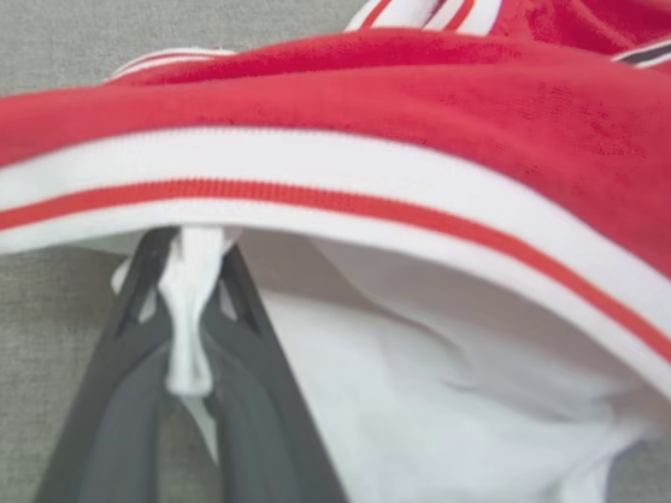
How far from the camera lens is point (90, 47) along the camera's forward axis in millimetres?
190

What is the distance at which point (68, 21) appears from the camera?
0.652 ft

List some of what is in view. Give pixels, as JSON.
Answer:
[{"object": "jersey", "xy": [517, 125]}]

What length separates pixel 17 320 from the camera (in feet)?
0.408

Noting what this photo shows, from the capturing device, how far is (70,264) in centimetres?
13.6

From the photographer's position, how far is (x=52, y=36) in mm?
190

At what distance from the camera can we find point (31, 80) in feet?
0.570
